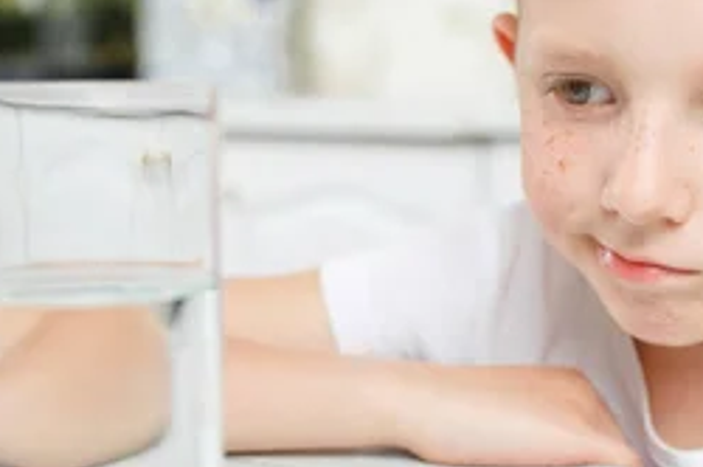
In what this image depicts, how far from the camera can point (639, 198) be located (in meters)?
0.74

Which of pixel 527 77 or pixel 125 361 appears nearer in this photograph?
pixel 125 361

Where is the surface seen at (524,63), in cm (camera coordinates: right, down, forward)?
(8, -8, 82)

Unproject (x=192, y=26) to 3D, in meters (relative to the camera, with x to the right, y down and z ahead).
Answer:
(-0.25, -0.32, 2.74)

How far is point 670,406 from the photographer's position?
1.00 m

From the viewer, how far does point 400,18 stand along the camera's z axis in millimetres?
2842

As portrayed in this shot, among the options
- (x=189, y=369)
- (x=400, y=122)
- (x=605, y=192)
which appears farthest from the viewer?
(x=400, y=122)

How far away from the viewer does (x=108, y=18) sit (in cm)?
293

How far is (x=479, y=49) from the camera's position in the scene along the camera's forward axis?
276cm

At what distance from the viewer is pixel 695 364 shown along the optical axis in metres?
1.00

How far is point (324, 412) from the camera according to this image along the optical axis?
77 centimetres

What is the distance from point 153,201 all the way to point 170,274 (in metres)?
0.02

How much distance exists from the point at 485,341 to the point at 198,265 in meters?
0.66

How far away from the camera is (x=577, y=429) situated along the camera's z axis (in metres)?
0.72

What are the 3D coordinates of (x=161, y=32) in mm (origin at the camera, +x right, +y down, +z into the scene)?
(-300, -319, 2780)

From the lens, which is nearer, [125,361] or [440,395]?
[125,361]

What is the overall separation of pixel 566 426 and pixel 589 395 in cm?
7

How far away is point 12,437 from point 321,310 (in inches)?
25.6

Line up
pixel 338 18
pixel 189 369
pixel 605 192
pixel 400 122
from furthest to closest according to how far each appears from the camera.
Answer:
pixel 338 18 > pixel 400 122 > pixel 605 192 > pixel 189 369

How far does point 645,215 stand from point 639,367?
28 cm

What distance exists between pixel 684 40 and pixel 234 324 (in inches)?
15.8

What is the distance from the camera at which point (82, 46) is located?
2856mm
